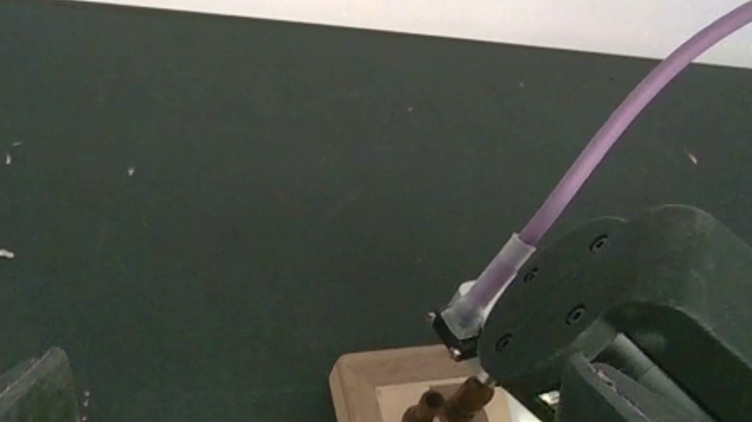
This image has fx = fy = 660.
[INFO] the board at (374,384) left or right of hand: right
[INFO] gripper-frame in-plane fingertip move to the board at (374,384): right: 3.1 cm, down: 21.0 cm
